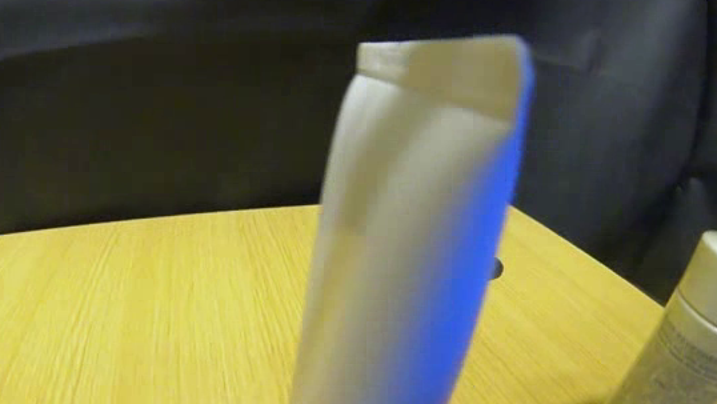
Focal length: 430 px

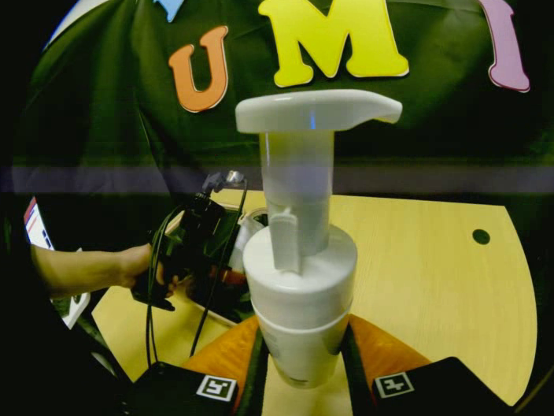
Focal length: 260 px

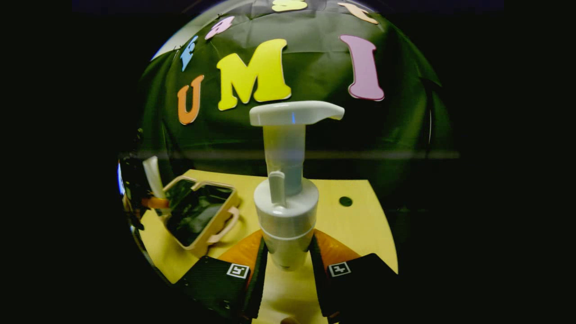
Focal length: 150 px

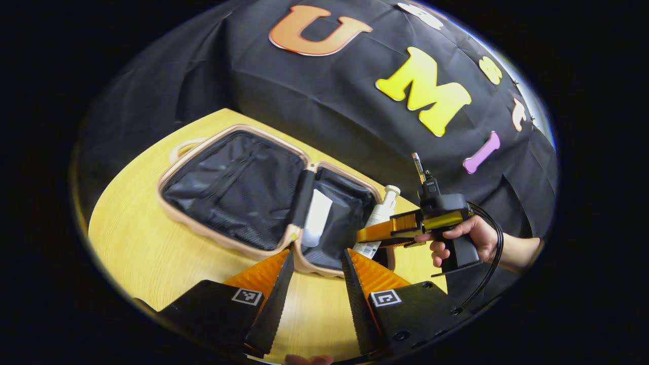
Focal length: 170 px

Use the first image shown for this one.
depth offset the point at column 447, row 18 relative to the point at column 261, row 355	16.5 cm
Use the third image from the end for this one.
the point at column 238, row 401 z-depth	6.7 cm
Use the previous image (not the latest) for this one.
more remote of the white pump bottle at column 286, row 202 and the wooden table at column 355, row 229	the wooden table
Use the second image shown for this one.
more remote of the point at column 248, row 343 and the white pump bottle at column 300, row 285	the point at column 248, row 343
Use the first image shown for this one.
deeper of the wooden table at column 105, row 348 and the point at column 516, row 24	the point at column 516, row 24
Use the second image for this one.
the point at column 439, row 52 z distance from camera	42.5 cm
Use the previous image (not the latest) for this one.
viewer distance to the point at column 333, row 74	42.2 cm
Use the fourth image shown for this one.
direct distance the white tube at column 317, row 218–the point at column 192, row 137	38.6 cm
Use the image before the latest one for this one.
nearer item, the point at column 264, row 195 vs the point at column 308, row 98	the point at column 264, row 195
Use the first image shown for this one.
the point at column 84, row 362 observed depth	16.9 cm
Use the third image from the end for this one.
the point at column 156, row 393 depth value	6.0 cm
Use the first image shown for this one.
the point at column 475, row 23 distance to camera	37.1 cm
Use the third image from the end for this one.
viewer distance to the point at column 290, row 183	7.5 cm
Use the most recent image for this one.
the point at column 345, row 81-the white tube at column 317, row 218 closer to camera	the white tube at column 317, row 218
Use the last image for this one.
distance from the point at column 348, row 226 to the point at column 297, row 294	22.1 cm
